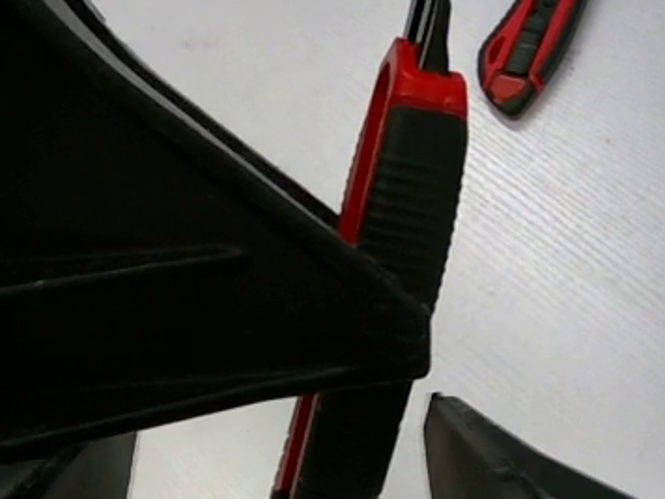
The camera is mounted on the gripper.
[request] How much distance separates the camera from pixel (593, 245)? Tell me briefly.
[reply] The camera sees pixel (593, 245) at a depth of 37.1 centimetres.
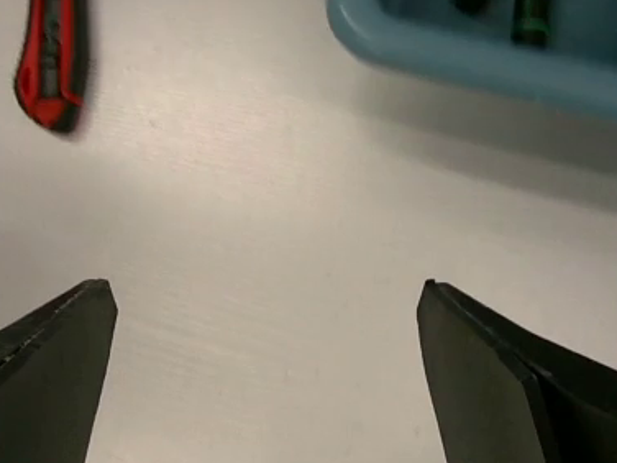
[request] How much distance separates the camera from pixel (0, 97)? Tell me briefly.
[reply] The camera sees pixel (0, 97) at a depth of 36.4 centimetres.
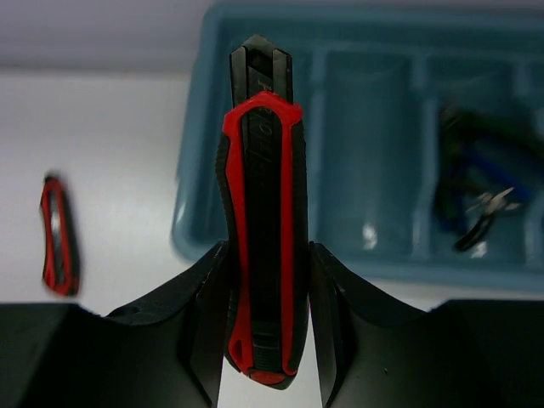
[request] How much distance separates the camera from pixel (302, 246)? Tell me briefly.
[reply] The camera sees pixel (302, 246) at a depth of 12.8 centimetres.
